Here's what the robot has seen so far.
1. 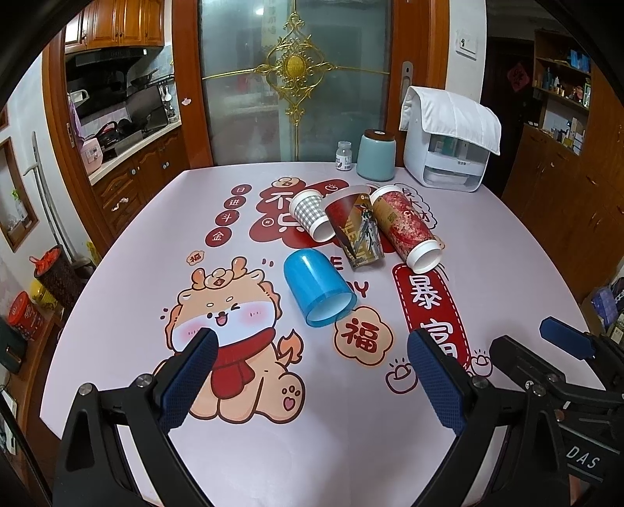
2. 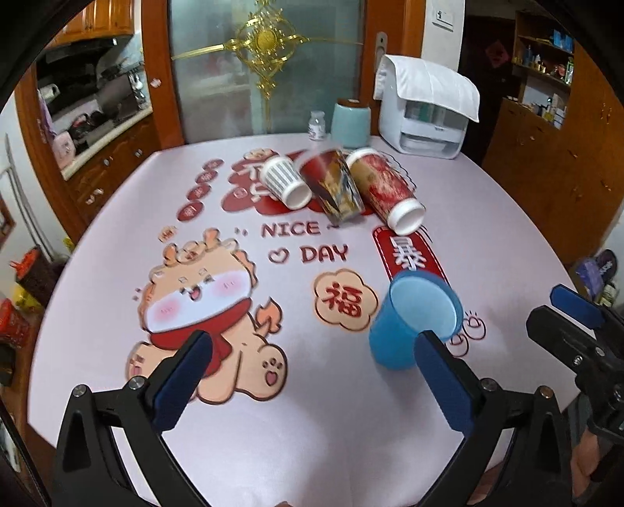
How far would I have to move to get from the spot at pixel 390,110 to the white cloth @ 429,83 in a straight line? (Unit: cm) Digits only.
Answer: 14.7
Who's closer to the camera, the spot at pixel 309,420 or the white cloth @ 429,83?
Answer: spot at pixel 309,420
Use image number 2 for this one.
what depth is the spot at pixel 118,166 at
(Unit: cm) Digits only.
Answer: 118.2
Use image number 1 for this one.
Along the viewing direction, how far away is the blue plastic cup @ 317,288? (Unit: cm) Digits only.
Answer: 29.6
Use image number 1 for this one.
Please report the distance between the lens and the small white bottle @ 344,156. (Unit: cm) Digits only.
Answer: 66.1
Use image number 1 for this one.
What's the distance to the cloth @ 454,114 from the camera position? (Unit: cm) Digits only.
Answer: 45.8
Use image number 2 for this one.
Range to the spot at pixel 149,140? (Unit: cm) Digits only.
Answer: 152.7
